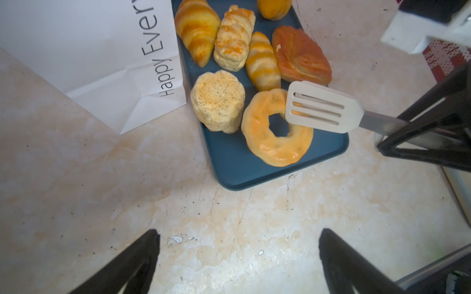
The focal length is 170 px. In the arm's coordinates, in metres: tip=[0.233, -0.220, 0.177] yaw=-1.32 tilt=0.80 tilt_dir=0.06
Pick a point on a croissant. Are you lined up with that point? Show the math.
Croissant: at (196, 27)
Going straight down, the gripper lands at: (216, 216)
Offset right in the picture ≈ -0.046 m
Offset up in the picture ≈ 0.277 m
Picture right, in the arm's axes = (cos(yaw), sin(yaw)) = (cos(-1.32), sin(-1.32)) = (0.248, -0.969)
Picture up, in the arm's axes = (-sin(yaw), cos(yaw)) = (0.969, 0.248)
Move = offset right * picture right + offset up * picture up = -0.046 * (0.248, -0.969) + 0.277 * (0.969, 0.248) = (0.257, 0.113) m
Goal = tip + move = (0.233, -0.220) + (0.257, 0.113) = (0.490, -0.107) m
Length of the move = sqrt(0.257^2 + 0.113^2) = 0.281 m
Lined up (within 0.02 m)? 0.281 >= 0.02, so no
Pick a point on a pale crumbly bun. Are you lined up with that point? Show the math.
Pale crumbly bun: at (216, 102)
Going straight down, the gripper lands at: (216, 216)
Offset right in the picture ≈ -0.009 m
Offset up in the picture ≈ 0.148 m
Picture right, in the arm's axes = (cos(yaw), sin(yaw)) = (cos(-1.32), sin(-1.32)) = (0.248, -0.969)
Picture up, in the arm's axes = (-sin(yaw), cos(yaw)) = (0.969, 0.248)
Move = offset right * picture right + offset up * picture up = -0.009 * (0.248, -0.969) + 0.148 * (0.969, 0.248) = (0.141, 0.045) m
Goal = tip + move = (0.233, -0.220) + (0.141, 0.045) = (0.374, -0.175) m
Length of the move = sqrt(0.141^2 + 0.045^2) = 0.148 m
Lined up (within 0.02 m)? 0.148 >= 0.02, so no
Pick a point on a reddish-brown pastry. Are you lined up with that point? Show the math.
Reddish-brown pastry: at (300, 55)
Going straight down, the gripper lands at: (216, 216)
Offset right in the picture ≈ 0.141 m
Offset up in the picture ≈ 0.255 m
Picture right, in the arm's axes = (cos(yaw), sin(yaw)) = (cos(-1.32), sin(-1.32)) = (0.248, -0.969)
Picture up, in the arm's axes = (-sin(yaw), cos(yaw)) = (0.969, 0.248)
Move = offset right * picture right + offset up * picture up = 0.141 * (0.248, -0.969) + 0.255 * (0.969, 0.248) = (0.282, -0.073) m
Goal = tip + move = (0.233, -0.220) + (0.282, -0.073) = (0.515, -0.293) m
Length of the move = sqrt(0.282^2 + (-0.073)^2) = 0.291 m
Lined up (within 0.02 m)? 0.291 >= 0.02, so no
